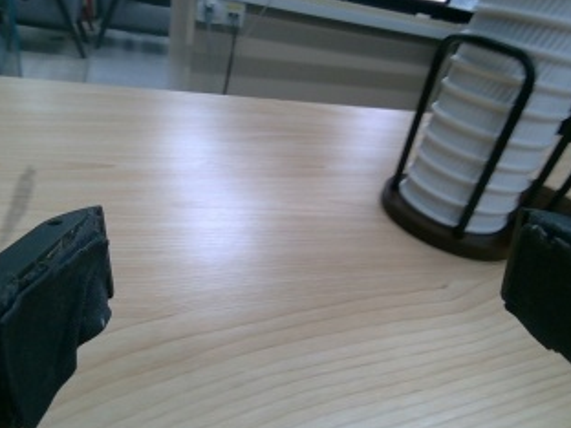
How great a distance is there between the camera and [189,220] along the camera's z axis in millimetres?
243

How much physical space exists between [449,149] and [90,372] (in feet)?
0.786

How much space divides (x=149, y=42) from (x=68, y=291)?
4.062 m

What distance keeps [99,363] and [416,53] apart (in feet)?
6.295

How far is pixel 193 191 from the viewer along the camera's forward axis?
0.896 ft

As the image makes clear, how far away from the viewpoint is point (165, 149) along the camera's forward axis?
32.2 centimetres

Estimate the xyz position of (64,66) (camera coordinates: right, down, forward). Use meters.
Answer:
(-1.463, -0.979, 2.550)

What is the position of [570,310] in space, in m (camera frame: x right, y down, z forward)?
(0.054, 0.018, 0.078)

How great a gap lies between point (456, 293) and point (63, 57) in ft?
10.537

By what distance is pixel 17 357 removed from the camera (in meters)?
0.057

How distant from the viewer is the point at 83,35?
328.2 cm

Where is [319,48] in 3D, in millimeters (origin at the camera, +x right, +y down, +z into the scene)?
(135, -671, 1615)

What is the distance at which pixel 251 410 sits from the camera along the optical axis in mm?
148

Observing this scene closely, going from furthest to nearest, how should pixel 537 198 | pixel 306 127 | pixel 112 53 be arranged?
pixel 112 53 → pixel 306 127 → pixel 537 198

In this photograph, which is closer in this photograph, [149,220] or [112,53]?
[149,220]

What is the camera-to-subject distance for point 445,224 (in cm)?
28.1

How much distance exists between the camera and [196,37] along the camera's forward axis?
1.420 meters

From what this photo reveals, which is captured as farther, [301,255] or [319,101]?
[319,101]

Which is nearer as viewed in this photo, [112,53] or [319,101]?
[319,101]

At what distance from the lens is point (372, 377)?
17.3cm

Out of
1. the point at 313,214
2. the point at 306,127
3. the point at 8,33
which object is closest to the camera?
the point at 313,214

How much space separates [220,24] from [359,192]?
1320 millimetres
